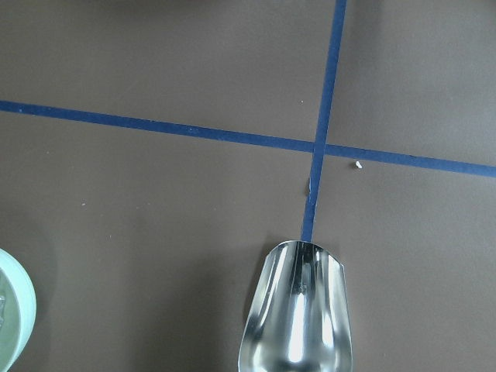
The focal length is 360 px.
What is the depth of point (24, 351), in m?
0.347
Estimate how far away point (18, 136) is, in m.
0.344
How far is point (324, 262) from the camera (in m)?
0.329
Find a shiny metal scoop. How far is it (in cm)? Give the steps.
Position in the image: (297, 331)
Edge pixels: (251, 306), (346, 306)
Apparent span = 346 - 251 = 95 px
True span ≈ 8.7 cm
Depth = focal length * true span / apparent span = 360 * 8.7 / 95 = 33.0 cm
